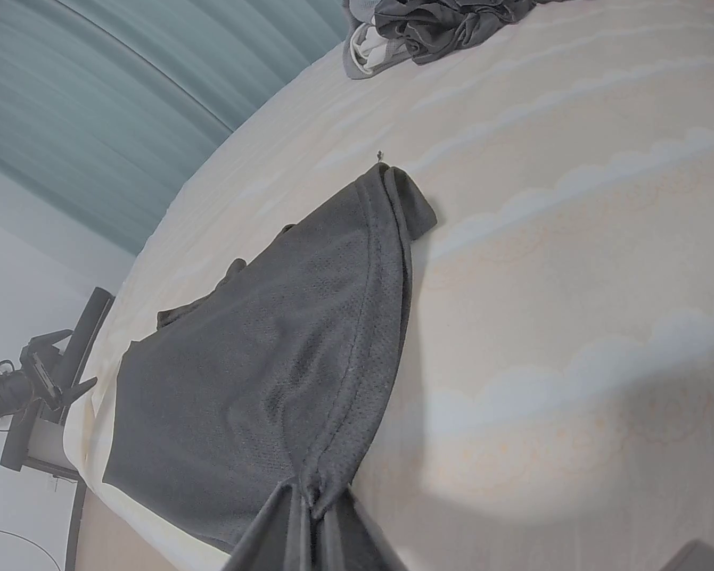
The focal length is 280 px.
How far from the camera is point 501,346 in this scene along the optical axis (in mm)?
91

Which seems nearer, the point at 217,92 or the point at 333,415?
the point at 333,415

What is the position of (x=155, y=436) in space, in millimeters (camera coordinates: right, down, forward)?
(-136, 100, 137)

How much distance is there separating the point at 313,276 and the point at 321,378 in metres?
0.051

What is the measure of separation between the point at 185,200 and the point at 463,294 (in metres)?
1.046

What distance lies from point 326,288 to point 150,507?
0.183m

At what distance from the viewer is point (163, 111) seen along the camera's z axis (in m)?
1.279

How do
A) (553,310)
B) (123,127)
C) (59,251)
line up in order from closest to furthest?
(553,310) < (123,127) < (59,251)

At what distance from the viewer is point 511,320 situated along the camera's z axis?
94 millimetres

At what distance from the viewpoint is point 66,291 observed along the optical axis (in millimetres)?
1546

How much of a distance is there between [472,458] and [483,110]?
0.203m

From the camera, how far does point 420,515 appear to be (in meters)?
0.070

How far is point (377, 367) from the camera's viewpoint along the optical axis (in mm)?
98

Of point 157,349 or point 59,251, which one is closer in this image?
point 157,349

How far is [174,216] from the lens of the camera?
81.4 centimetres

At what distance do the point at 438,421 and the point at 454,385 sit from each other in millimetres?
14

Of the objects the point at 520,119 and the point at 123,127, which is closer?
the point at 520,119

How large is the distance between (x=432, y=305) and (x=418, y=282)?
0.014 meters

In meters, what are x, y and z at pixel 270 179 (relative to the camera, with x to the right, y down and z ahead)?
(-0.102, -0.134, 0.326)

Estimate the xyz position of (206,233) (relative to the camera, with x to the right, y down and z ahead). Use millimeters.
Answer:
(-221, -84, 376)

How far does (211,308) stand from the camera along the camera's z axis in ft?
0.551

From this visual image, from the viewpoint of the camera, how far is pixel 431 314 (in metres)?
0.113

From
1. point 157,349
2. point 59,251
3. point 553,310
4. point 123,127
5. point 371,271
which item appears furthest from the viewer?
point 59,251
